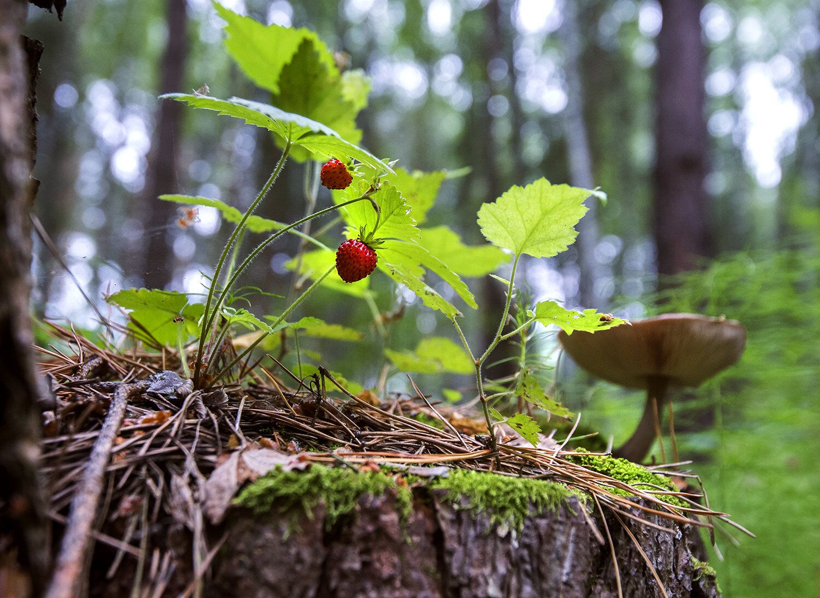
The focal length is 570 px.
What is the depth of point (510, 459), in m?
0.182
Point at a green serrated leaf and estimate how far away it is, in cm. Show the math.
Pixel: (283, 126)
Edge pixels: (162, 95), (390, 169)
Size in pixels = sqrt((390 - 162)^2 + (169 - 95)^2) = 240 px
Real size: about 6.5 cm
Distance from the camera = focal length * real size / size in pixels = 570 * 6.5 / 240 = 15.4 cm
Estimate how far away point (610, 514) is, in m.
0.169
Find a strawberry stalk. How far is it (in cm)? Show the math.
Pixel: (226, 256)
Edge pixels: (193, 381), (287, 140)
Size in pixels = sqrt((287 - 193)^2 + (381 - 140)^2) = 259 px
Real size: about 7.6 cm
Distance from the camera = focal length * real size / size in pixels = 570 * 7.6 / 259 = 16.7 cm
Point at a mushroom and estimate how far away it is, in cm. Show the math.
Pixel: (657, 363)
Edge pixels: (590, 373), (745, 333)
Size in pixels = sqrt((745 - 590)^2 + (373 - 333)^2) = 160 px
Real size: about 7.1 cm
Distance from the camera = focal length * real size / size in pixels = 570 * 7.1 / 160 = 25.3 cm
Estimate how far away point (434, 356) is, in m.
0.261
